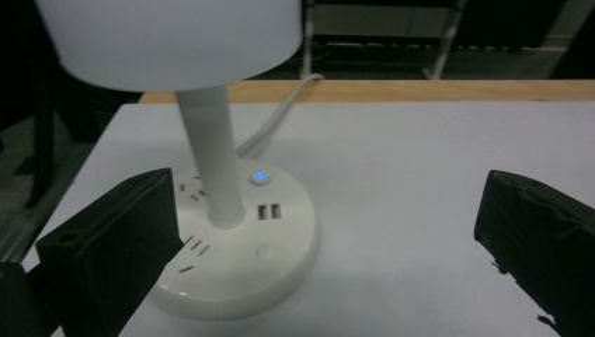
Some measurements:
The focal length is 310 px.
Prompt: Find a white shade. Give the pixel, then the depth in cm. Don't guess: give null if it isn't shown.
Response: column 169, row 35, 8.3 centimeters

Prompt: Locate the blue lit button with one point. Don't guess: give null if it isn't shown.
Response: column 260, row 174

